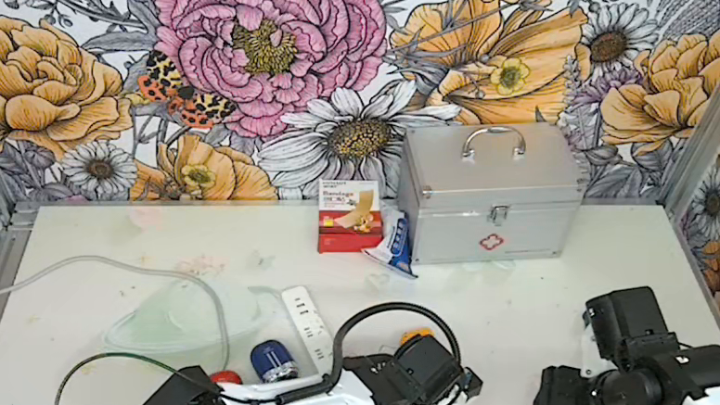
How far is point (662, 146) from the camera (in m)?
1.190
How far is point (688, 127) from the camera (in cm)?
115.8
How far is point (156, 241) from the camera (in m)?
1.206
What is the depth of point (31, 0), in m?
0.982
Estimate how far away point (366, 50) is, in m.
1.043
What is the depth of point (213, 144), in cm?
118.0
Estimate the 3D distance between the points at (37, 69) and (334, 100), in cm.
45.5
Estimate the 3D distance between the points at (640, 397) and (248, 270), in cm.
67.9
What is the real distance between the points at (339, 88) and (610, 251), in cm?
53.0
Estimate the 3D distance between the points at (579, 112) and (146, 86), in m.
0.691
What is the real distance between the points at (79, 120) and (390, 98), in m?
0.501
